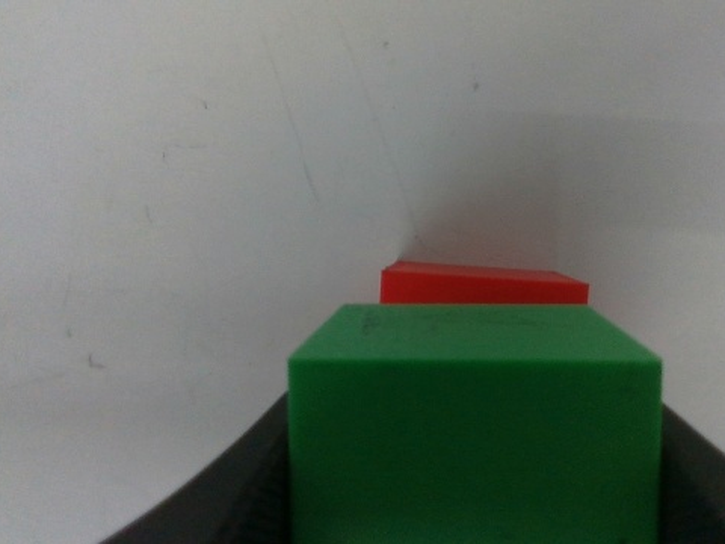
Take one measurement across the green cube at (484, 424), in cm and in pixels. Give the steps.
Actual size ≈ 5.3 cm
Edges: (289, 424), (659, 424)
Apparent size = 659 - 289 = 370 px
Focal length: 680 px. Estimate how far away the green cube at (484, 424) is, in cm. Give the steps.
Distance = focal length · actual size / apparent size = 680 · 5.3 / 370 = 9.7 cm
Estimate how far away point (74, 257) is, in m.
0.212
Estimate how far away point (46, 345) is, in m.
0.215
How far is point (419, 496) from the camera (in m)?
0.100
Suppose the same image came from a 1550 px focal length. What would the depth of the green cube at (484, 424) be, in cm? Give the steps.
Distance = focal length · actual size / apparent size = 1550 · 5.3 / 370 = 22.2 cm
